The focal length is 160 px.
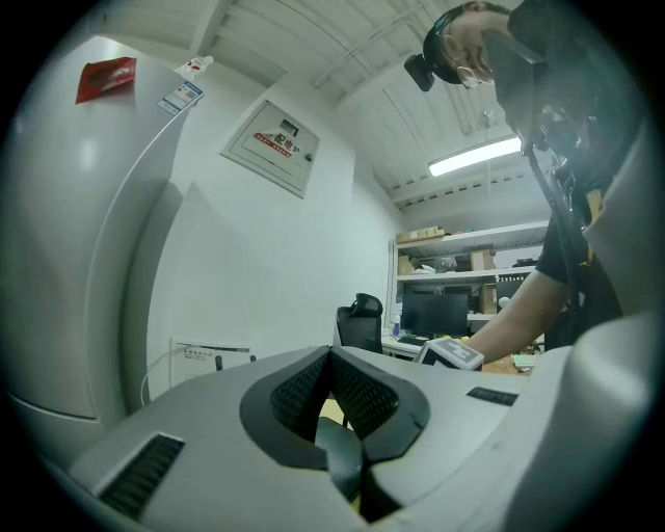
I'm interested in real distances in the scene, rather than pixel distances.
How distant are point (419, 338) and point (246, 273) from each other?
150.0cm

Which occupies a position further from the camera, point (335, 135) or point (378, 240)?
point (378, 240)

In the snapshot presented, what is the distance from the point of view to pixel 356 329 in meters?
1.012

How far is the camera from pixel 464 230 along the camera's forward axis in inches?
84.60

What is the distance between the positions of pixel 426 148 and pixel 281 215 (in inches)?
77.34

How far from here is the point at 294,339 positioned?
0.723m

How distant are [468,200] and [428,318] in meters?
1.998

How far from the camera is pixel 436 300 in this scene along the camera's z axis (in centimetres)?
124.9

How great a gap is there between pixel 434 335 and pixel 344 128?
209.2 cm

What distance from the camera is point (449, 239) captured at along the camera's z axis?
1.480 metres

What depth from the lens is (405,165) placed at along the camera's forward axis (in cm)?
178.1

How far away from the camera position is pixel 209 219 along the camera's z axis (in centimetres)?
50.1

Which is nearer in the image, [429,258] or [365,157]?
[365,157]

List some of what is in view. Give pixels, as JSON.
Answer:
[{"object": "ceiling strip light", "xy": [487, 156]}]

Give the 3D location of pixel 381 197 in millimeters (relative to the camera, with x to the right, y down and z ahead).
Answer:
(707, -970, 2024)

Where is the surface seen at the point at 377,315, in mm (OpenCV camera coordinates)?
(366, 380, 1177)

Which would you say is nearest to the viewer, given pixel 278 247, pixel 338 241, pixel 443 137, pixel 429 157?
pixel 278 247

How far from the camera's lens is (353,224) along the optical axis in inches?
58.19
